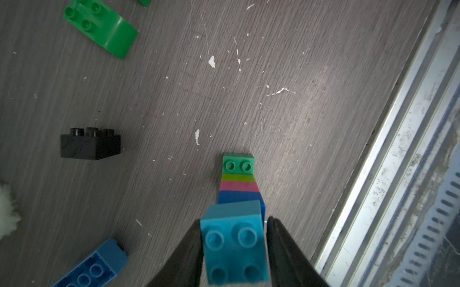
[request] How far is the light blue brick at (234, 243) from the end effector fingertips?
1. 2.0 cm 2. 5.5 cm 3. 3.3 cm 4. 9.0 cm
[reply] 1
